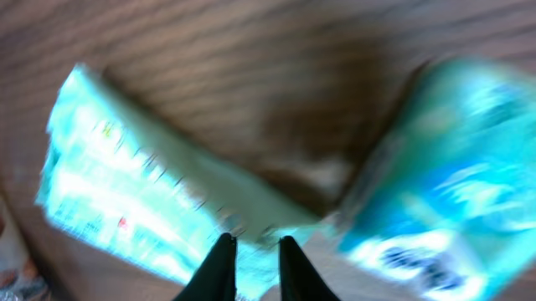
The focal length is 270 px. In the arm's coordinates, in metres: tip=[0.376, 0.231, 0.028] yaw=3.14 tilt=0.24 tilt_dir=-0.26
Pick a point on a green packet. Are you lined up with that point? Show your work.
Green packet: pixel (142, 196)
Spot straight below the gripper: (273, 225)
Offset right in the image ≈ -0.053 m
Offset up in the image ≈ 0.008 m
Image right, in the arm's axes = (cos(yaw), sin(yaw)) = (cos(3.14), sin(3.14)) = (-1.000, 0.002)
Image up, in the arm's axes = (-sin(yaw), cos(yaw)) = (-0.002, -1.000)
Move = offset right × image right + offset up × image up = -0.053 × (-1.000, 0.002) + 0.008 × (-0.002, -1.000) = (0.053, -0.008) m
Target = tip + move = (0.376, 0.231) + (0.053, -0.008) = (0.429, 0.223) m
Length of the move = √(0.053² + (-0.008)²) = 0.054 m
Lined up (within 0.02 m)? 0.054 ≥ 0.02, so no
